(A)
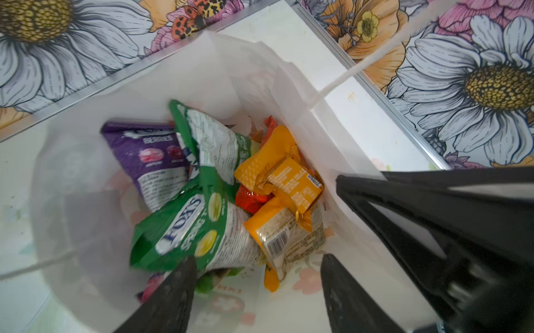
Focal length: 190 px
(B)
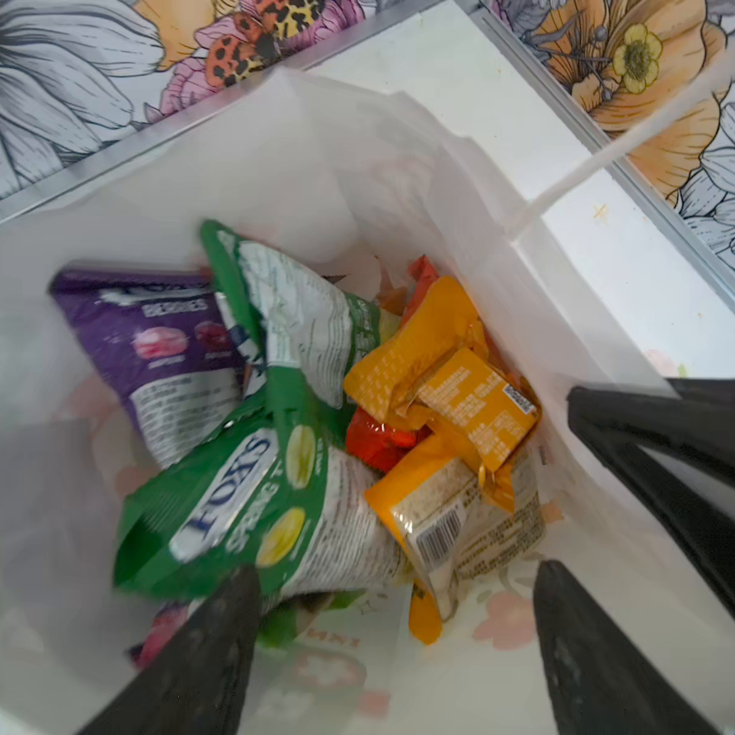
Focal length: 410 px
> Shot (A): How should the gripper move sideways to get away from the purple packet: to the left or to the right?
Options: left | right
right
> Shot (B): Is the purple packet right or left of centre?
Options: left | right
left
